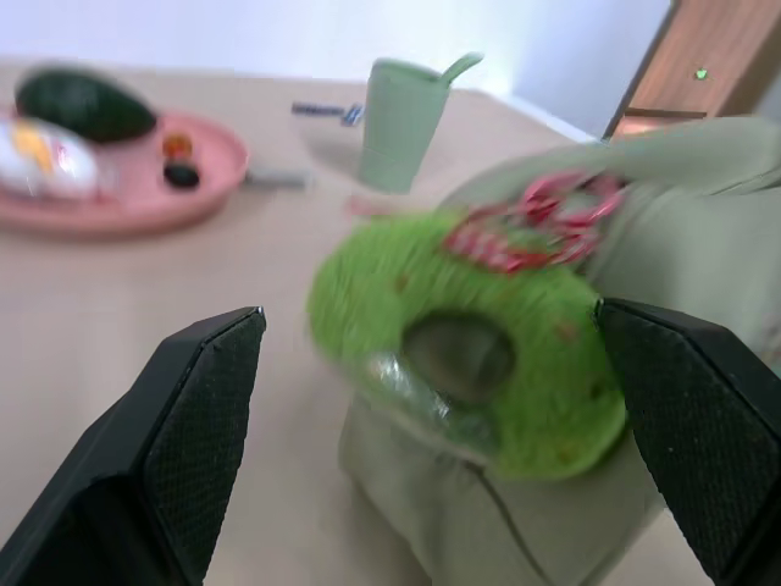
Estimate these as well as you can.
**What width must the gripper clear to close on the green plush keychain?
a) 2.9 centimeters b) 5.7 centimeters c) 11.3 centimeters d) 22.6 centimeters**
b)

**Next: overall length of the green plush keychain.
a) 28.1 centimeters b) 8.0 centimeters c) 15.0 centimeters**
b)

